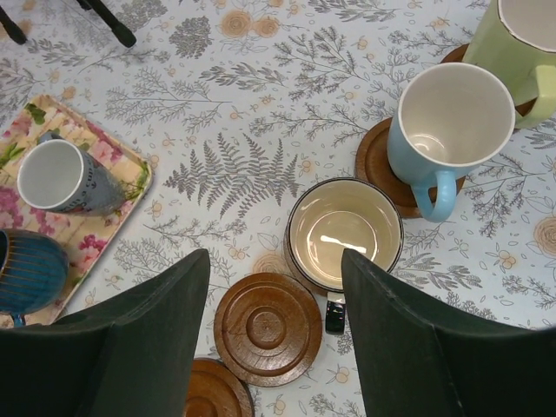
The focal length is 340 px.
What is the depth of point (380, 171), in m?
0.352
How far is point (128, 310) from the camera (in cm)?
8.0
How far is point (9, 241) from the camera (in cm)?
31.4
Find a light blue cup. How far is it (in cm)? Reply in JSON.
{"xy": [454, 117], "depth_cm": 30.0}
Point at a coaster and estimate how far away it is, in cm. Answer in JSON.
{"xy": [267, 321], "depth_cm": 34.2}
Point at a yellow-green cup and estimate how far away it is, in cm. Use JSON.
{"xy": [512, 45], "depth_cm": 25.1}
